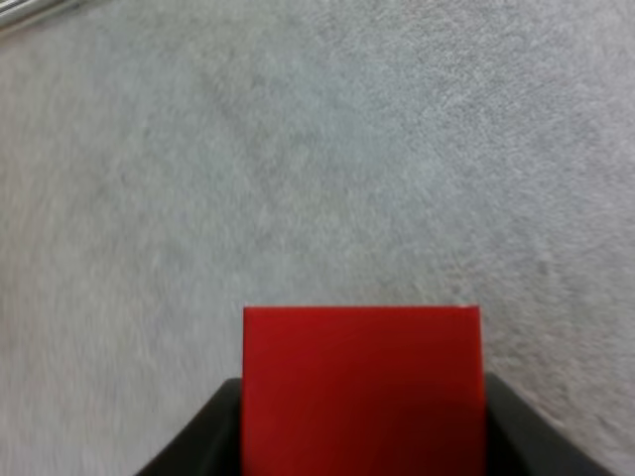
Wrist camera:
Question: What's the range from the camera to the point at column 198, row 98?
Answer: Somewhere near 36.6 centimeters.

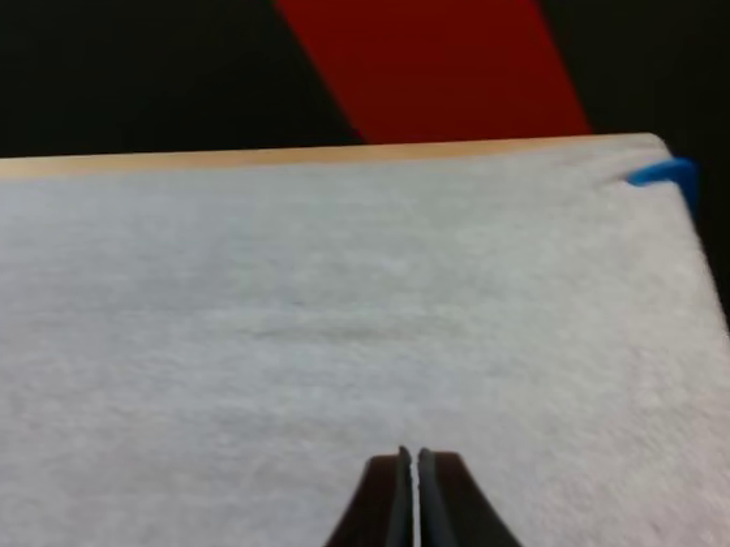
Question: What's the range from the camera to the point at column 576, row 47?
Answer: Somewhere near 98.4 centimeters.

